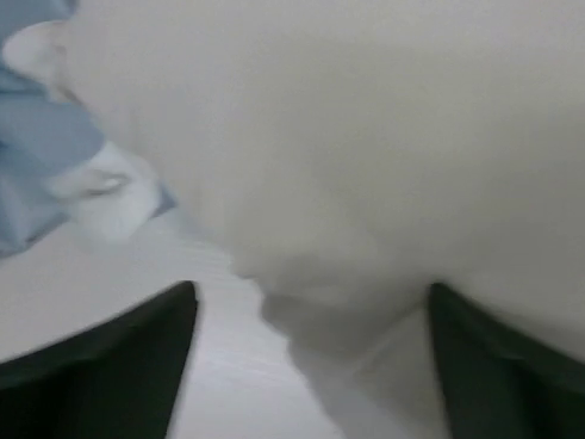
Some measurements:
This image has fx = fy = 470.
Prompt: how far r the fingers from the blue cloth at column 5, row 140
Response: 10.7 inches.

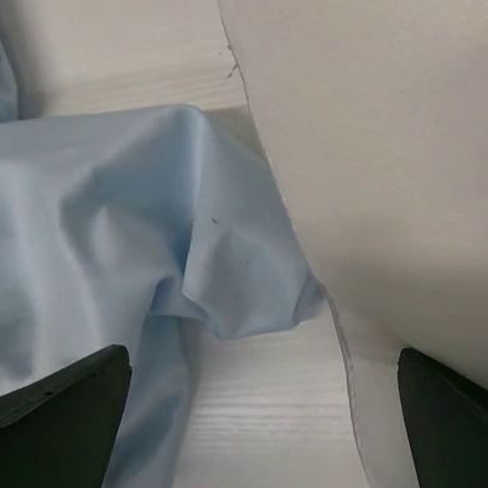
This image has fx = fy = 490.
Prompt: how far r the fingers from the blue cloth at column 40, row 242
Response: 5.1 inches.

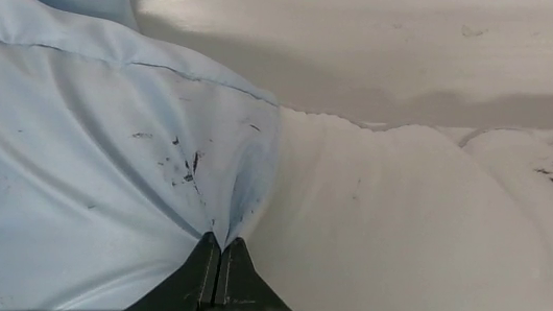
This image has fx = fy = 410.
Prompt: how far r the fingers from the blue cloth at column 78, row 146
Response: 3.5 inches.

